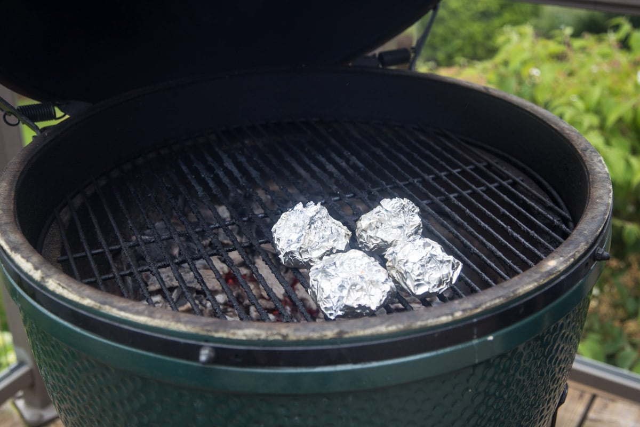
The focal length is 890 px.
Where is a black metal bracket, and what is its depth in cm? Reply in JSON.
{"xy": [384, 58], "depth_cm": 105.5}
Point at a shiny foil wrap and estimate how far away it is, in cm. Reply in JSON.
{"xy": [350, 285], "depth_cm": 76.0}
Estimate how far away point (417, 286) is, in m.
0.778
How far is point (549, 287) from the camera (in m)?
0.693
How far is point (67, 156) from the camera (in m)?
0.893
